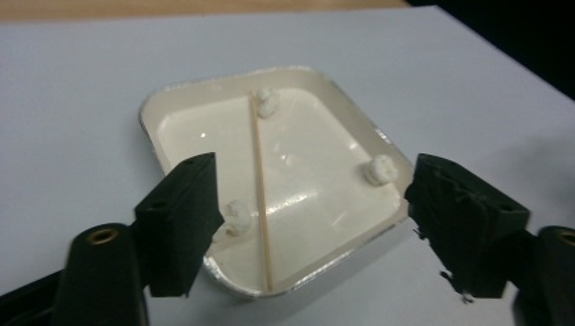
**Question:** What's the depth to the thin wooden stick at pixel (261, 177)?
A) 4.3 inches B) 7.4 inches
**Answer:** B

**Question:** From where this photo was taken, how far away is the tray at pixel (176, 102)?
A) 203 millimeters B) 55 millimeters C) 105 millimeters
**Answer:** A

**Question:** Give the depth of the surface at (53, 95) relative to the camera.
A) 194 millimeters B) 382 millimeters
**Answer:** A

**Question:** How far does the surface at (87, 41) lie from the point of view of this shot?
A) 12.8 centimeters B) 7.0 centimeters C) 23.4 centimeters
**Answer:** C

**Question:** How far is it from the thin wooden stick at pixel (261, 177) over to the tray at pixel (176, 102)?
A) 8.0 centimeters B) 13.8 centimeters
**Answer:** A

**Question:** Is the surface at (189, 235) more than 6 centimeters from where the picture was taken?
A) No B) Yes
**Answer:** B

